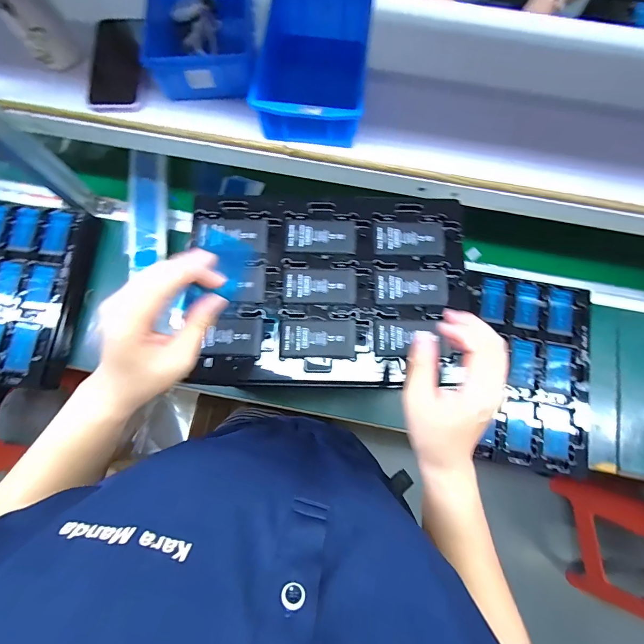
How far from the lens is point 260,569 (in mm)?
186

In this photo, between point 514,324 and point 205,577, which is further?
point 514,324

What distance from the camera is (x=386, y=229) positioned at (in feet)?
1.370

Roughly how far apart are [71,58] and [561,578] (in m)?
1.875

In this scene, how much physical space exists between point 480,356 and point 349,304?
0.551ft

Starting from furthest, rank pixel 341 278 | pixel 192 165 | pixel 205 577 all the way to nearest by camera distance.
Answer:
pixel 192 165, pixel 341 278, pixel 205 577

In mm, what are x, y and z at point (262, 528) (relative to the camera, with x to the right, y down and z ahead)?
(-37, 125, 207)

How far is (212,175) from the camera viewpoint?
0.684 m

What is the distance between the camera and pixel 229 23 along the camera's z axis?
19.12 inches

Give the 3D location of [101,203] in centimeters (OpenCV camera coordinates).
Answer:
(-43.3, -23.4, 66.7)

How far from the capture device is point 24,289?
614 mm

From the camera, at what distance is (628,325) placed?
637mm

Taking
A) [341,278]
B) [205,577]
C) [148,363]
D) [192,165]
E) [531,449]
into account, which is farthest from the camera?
[192,165]

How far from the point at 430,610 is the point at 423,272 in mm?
316

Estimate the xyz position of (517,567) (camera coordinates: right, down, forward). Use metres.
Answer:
(0.759, 0.949, 1.322)

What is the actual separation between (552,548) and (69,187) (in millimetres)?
1755

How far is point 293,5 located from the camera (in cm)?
43.9

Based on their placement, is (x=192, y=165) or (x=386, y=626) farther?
(x=192, y=165)

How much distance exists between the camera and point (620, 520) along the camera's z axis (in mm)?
1004

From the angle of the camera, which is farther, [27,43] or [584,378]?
[584,378]

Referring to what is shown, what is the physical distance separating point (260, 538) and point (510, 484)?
146.0cm

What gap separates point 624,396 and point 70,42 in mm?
1030

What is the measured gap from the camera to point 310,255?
413 millimetres
